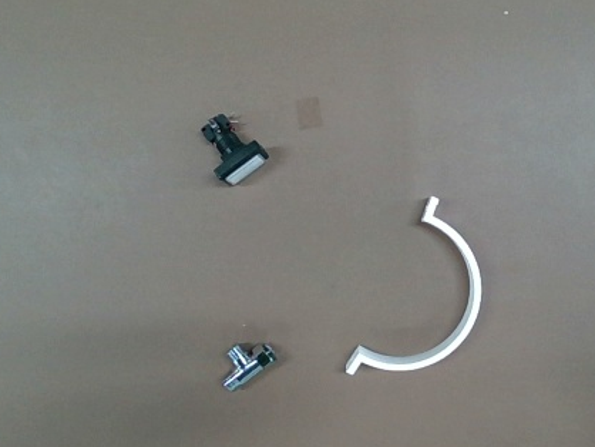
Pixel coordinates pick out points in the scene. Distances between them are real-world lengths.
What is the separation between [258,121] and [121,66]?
0.482 ft

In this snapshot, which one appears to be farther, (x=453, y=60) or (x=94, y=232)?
(x=94, y=232)

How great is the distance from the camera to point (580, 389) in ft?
1.735

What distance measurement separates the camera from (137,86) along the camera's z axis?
57.8 centimetres

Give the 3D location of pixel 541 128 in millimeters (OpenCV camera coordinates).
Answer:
(241, -94, 534)

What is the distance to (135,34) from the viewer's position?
0.578m

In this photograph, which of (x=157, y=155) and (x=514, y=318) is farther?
(x=157, y=155)

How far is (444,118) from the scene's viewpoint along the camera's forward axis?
0.545m

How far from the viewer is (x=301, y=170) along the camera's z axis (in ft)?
1.838

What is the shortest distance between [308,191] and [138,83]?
200mm

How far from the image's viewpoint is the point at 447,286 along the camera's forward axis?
54.4 centimetres

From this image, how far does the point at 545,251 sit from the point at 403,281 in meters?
0.146

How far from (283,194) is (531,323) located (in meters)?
0.283

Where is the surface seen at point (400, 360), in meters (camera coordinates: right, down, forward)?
(0.105, 0.139, 0.542)

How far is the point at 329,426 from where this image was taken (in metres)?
0.558

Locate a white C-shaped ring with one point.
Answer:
(471, 299)

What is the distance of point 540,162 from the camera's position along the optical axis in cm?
53.4
